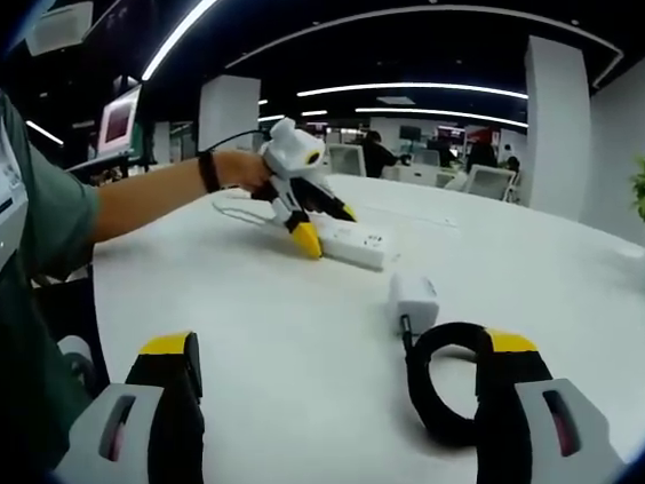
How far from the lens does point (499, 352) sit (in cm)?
7.1

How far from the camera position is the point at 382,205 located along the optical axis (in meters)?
0.635

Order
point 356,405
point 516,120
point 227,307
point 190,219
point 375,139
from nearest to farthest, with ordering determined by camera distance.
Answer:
point 356,405 → point 227,307 → point 190,219 → point 375,139 → point 516,120

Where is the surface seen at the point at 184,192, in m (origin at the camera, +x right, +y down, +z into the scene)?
(-0.220, -0.075, 0.333)

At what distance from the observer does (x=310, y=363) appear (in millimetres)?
171

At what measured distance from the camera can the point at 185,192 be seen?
13.16 inches

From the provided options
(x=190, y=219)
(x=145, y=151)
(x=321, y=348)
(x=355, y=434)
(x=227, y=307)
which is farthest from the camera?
(x=145, y=151)

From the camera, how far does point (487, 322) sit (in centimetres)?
19.7

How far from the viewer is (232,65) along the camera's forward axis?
11.549 feet

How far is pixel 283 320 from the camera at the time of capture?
21.6 cm

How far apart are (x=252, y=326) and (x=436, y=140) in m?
5.663

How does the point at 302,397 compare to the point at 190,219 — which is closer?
the point at 302,397

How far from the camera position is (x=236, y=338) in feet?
0.627

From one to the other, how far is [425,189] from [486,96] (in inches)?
204.55

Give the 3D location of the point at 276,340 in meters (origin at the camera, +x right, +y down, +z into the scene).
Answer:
(-0.040, 0.084, 0.193)

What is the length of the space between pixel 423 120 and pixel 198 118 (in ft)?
16.724

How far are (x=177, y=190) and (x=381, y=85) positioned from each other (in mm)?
5149

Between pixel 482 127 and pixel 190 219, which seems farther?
pixel 482 127

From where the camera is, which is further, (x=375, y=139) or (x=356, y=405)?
(x=375, y=139)

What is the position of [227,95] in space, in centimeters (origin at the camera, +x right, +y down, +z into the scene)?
(-198.8, -291.4, 395.8)

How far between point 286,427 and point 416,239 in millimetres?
367

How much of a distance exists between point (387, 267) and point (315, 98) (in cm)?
585.0

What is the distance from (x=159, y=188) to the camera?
309mm
